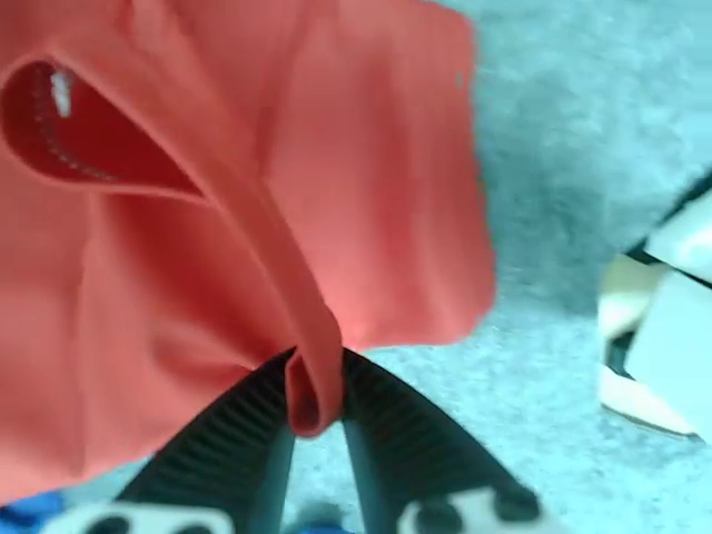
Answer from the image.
From the camera's viewpoint, the farther of the surface at (233,462) and the surface at (175,238) is the surface at (175,238).
From the camera's viewpoint, the farther of the surface at (349,285) and the surface at (326,384) is the surface at (349,285).
From the camera's viewpoint, the farther of the surface at (235,122) and the surface at (621,239) is the surface at (621,239).
From the lens, the surface at (613,448) is about 23.7cm away.
Going straight from the surface at (621,239) to the surface at (235,122) covers 14.7cm.
The surface at (326,384) lies at a distance from the surface at (349,285) of about 5.5cm.
